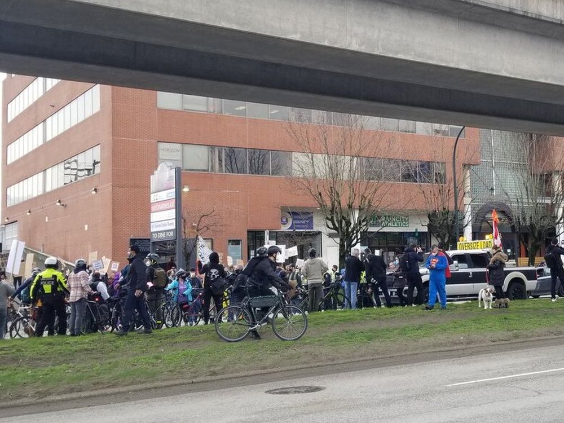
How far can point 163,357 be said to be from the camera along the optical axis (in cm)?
1235

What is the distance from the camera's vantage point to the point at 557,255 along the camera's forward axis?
69.8 ft

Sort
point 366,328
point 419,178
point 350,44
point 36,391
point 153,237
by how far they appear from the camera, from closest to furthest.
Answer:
point 36,391 < point 350,44 < point 366,328 < point 153,237 < point 419,178

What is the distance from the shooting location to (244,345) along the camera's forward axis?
13492mm

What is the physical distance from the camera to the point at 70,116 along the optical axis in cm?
4816

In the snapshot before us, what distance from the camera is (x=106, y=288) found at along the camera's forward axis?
1912cm

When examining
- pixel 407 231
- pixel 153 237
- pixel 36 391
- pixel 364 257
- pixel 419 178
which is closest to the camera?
pixel 36 391

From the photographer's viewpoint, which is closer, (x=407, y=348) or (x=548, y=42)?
(x=407, y=348)

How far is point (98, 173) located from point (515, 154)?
2484 centimetres

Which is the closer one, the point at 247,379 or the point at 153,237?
the point at 247,379

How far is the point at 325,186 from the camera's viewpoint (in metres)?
35.0

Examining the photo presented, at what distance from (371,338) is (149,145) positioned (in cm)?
3020

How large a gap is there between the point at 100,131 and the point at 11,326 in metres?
26.3

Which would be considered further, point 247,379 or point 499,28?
point 499,28

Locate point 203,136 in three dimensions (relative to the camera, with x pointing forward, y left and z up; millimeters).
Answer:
(43375, 4675, 4506)

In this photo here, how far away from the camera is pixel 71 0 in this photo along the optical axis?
10719 millimetres

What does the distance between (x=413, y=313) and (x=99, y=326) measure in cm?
780

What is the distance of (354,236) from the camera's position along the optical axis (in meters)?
34.9

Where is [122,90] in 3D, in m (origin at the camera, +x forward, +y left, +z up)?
(41.28, 9.08, 6.89)

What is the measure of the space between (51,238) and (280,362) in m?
41.8

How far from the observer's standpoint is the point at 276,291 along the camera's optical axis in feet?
48.5

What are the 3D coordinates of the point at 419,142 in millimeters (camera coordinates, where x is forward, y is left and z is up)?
(45562, -8634, 4344)

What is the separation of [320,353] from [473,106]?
889 centimetres
